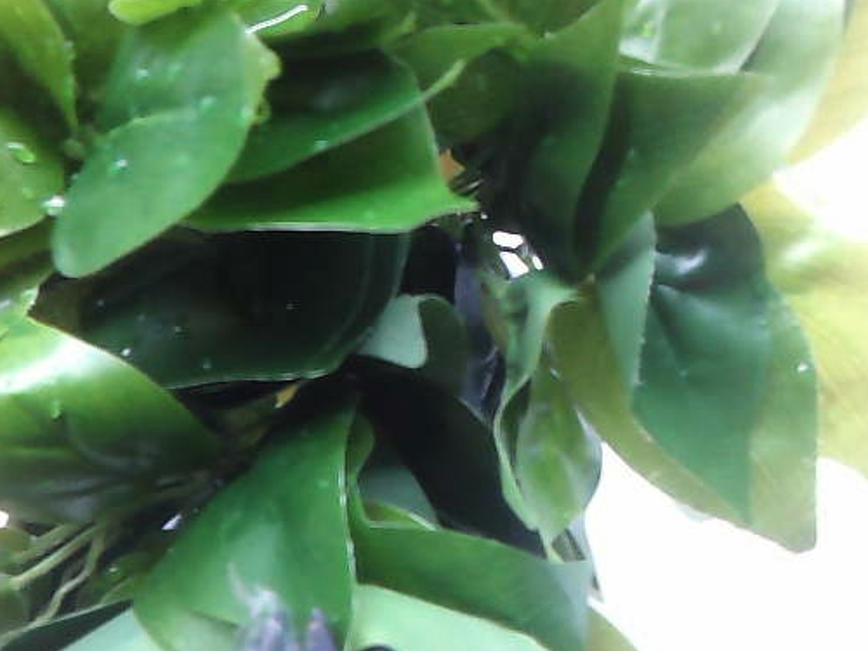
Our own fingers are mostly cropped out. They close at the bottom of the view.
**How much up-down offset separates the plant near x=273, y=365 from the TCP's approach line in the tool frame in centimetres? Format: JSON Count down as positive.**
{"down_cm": -0.9}

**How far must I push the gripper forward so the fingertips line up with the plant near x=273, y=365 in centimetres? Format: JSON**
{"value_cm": 5.0}

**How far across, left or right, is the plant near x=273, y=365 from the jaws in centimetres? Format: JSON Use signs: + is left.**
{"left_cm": 0.8}

